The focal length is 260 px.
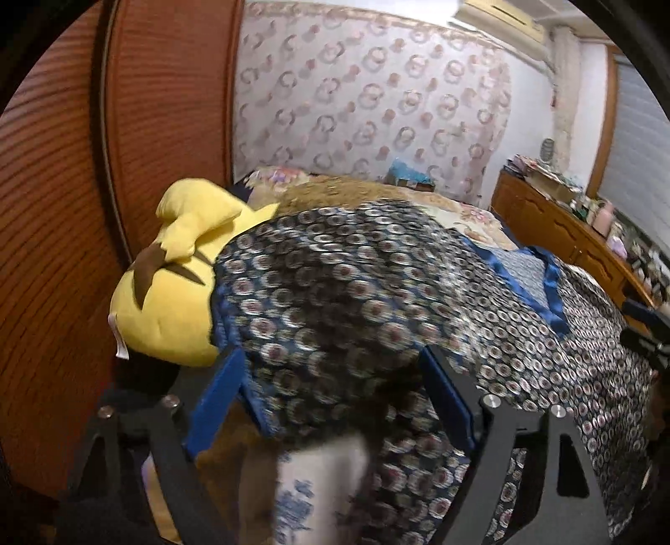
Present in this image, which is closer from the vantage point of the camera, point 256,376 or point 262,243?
point 256,376

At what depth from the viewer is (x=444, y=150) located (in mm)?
1789

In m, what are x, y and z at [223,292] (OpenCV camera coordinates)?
(-0.072, 0.009, 0.159)

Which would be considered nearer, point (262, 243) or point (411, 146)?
point (262, 243)

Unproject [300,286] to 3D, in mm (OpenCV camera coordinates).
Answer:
(-21, 4, 163)

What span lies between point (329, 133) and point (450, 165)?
1.034 meters

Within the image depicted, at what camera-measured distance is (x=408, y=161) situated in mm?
1885

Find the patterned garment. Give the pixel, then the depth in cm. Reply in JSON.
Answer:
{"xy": [336, 294], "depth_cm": 15.2}

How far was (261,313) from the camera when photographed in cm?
15.2

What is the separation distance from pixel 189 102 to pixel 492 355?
99.7cm

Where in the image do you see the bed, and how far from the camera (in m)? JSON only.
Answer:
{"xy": [469, 218], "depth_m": 1.232}

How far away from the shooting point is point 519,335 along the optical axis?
216 millimetres

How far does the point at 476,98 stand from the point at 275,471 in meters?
2.392

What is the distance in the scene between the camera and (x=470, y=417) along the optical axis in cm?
6.2

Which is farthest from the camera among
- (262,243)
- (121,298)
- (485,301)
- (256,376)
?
(121,298)

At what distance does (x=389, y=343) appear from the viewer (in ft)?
0.421

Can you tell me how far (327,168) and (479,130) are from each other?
52.85 inches

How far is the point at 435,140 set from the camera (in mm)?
1755

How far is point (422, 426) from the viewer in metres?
0.113
